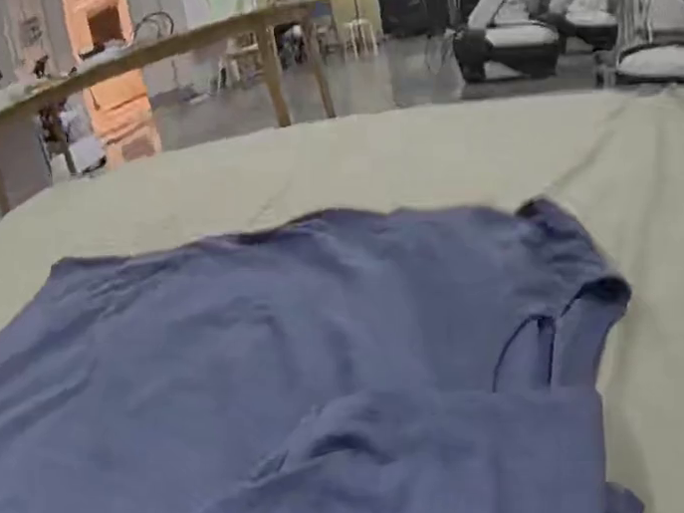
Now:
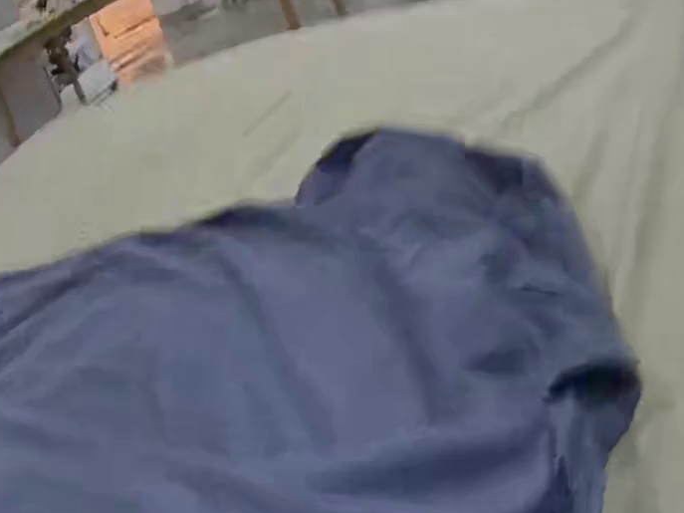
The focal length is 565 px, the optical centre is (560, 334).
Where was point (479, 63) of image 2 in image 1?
[467, 169]
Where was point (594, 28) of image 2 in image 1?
[575, 139]
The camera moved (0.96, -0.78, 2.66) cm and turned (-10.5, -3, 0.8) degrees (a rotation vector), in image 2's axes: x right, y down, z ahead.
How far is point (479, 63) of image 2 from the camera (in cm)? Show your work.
Same point in image 1: (467, 169)
Lens distortion: too large to triangulate
Depth: about 58.3 cm
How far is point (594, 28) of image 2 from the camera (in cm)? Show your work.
Same point in image 1: (575, 139)
Lens distortion: too large to triangulate
Depth: about 64.4 cm
